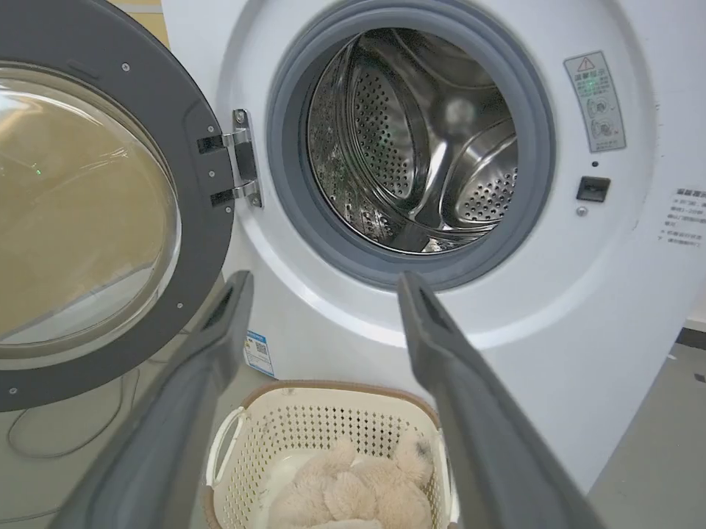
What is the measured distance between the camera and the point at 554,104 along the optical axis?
32.4 centimetres

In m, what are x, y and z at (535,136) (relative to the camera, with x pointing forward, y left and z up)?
(0.339, -0.165, 0.117)

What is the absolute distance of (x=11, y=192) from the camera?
30.7 cm

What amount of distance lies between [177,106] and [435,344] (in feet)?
1.461

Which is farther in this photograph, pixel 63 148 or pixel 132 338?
pixel 132 338

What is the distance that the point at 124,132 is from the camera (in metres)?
0.359

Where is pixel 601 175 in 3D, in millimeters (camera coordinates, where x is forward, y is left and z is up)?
(332, -219, 79)

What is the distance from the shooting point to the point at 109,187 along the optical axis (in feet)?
1.202

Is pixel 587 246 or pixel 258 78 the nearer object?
pixel 587 246

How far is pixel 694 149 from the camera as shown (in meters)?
0.280

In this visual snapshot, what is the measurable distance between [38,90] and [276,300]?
417 millimetres

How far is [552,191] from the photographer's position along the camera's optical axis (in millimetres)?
360

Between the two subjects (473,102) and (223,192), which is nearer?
(223,192)

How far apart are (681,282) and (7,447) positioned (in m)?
1.063

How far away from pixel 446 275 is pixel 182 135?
0.366 metres

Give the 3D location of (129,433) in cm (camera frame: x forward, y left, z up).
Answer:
(5.9, 3.9, -3.0)

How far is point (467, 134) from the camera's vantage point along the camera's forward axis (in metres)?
0.732

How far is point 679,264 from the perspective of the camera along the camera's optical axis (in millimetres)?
320

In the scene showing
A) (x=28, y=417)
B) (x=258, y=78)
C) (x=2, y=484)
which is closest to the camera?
(x=258, y=78)

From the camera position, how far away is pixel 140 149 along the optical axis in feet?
1.235

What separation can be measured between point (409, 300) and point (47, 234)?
41.1 cm

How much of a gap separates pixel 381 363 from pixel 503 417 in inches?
19.81

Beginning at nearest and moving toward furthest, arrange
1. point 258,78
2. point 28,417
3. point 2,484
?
point 258,78
point 2,484
point 28,417
